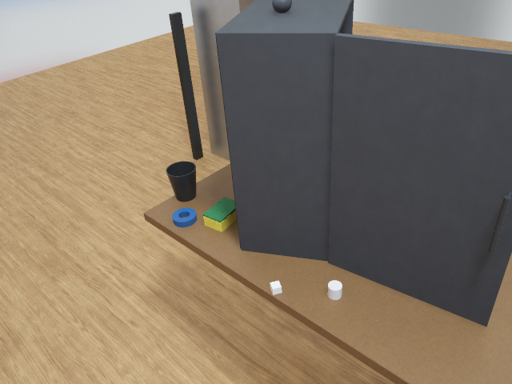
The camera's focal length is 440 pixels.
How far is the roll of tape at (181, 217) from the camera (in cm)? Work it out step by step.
True size ≈ 7.0 cm
Edges: (172, 217), (196, 217)
Apparent size = 196 - 172 = 24 px
Distance from the camera = focal length · true size / apparent size = 440 · 7.0 / 24 = 128.3 cm
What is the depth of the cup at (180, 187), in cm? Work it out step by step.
True size ≈ 12.3 cm
Edges: (180, 162), (180, 201)
Apparent size = 201 - 162 = 39 px
Distance from the camera = focal length · true size / apparent size = 440 · 12.3 / 39 = 138.8 cm
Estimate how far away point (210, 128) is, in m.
2.958
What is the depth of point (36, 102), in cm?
415.3
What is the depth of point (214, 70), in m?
2.658
